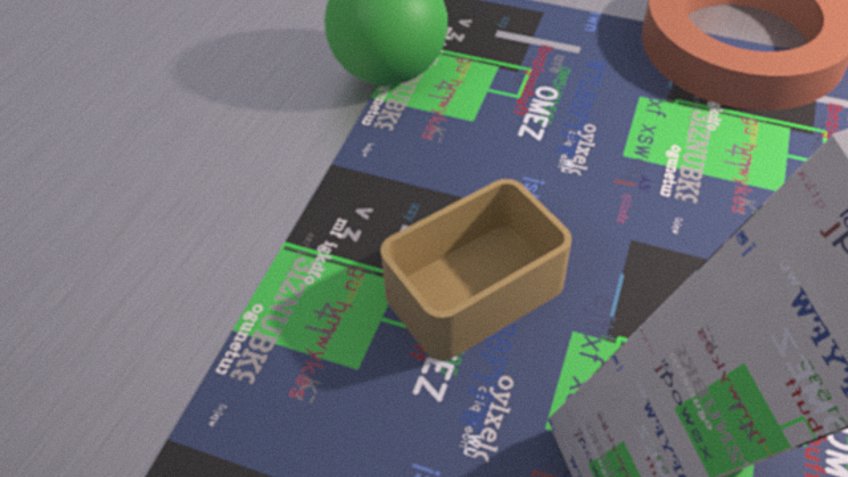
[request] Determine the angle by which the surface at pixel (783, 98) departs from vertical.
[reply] roughly 0 deg
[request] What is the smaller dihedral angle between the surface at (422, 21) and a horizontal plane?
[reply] roughly 62 deg
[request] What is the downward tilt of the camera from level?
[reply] roughly 51 deg
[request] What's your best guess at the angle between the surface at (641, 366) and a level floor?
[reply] roughly 90 deg
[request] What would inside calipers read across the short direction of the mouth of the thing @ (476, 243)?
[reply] roughly 42 millimetres
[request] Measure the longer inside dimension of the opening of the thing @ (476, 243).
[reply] roughly 68 millimetres
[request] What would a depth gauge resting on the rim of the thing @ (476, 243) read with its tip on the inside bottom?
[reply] roughly 30 millimetres
